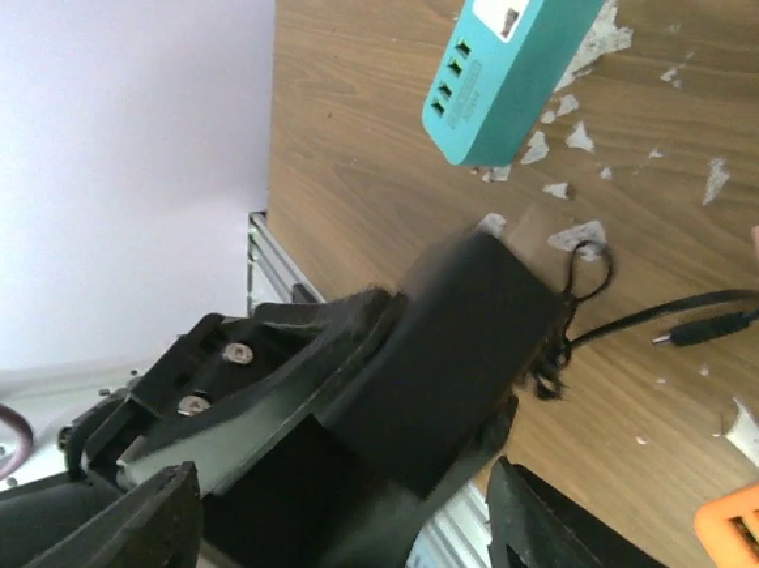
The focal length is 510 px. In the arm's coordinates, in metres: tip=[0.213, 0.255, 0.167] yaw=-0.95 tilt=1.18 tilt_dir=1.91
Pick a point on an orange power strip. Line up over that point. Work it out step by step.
Orange power strip: at (725, 521)
Going straight down, the gripper lands at: (439, 468)
Offset right in the image: about -0.002 m
Offset up in the image: about -0.043 m
Image right, in the arm's axes = (cos(yaw), sin(yaw)) = (cos(-0.95), sin(-0.95)) = (0.582, -0.813)
Image up, in the arm's axes = (-sin(yaw), cos(yaw)) = (0.813, 0.582)
Move = offset right * image right + offset up * image up = -0.002 * (0.582, -0.813) + (-0.043) * (0.813, 0.582) = (-0.036, -0.023) m
Goal = tip + move = (0.213, 0.255) + (-0.036, -0.023) = (0.177, 0.232) m
Length of the move = sqrt((-0.036)^2 + (-0.023)^2) = 0.043 m
Lined up before the move (within 0.02 m)? 0.043 >= 0.02, so no
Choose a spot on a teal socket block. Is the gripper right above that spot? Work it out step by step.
Teal socket block: at (511, 51)
Going straight down, the gripper lands at: (439, 468)
Offset right in the image: about -0.106 m, ignoring height (the point only appears right of the landing spot because of the viewpoint)
Offset up in the image: about 0.119 m
Image right, in the arm's axes = (cos(yaw), sin(yaw)) = (cos(-0.95), sin(-0.95)) = (0.582, -0.813)
Image up, in the arm's axes = (-sin(yaw), cos(yaw)) = (0.813, 0.582)
Move = offset right * image right + offset up * image up = -0.106 * (0.582, -0.813) + 0.119 * (0.813, 0.582) = (0.035, 0.155) m
Goal = tip + move = (0.213, 0.255) + (0.035, 0.155) = (0.248, 0.410) m
Length of the move = sqrt(0.035^2 + 0.155^2) = 0.159 m
Lined up (within 0.02 m)? 0.159 >= 0.02, so no
